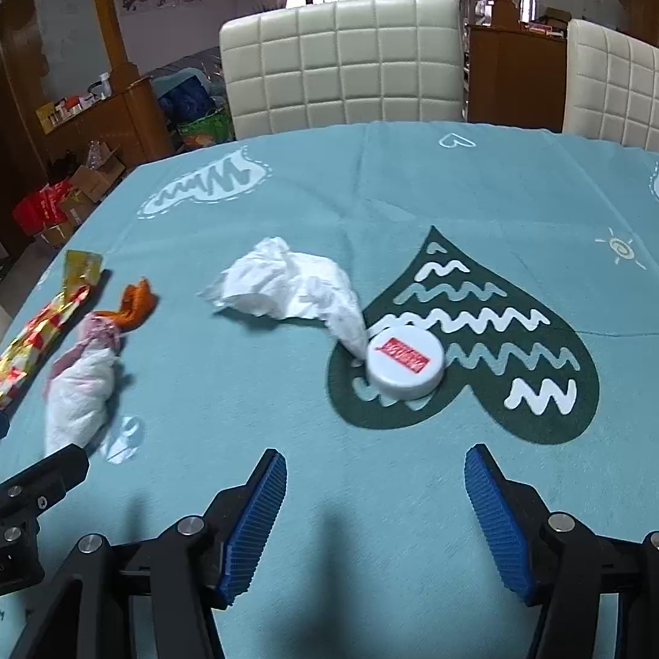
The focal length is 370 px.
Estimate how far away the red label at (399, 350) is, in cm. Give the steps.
Real span ≈ 2.3 cm
Edges: (385, 342), (424, 366)
Span in pixels = sqrt((424 - 385)^2 + (366 - 342)^2) = 46 px
Depth = focal length * real span / span in pixels = 370 * 2.3 / 46 = 18.5 cm
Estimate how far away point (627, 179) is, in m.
0.318
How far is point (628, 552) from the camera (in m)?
0.065
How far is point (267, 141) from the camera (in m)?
0.412
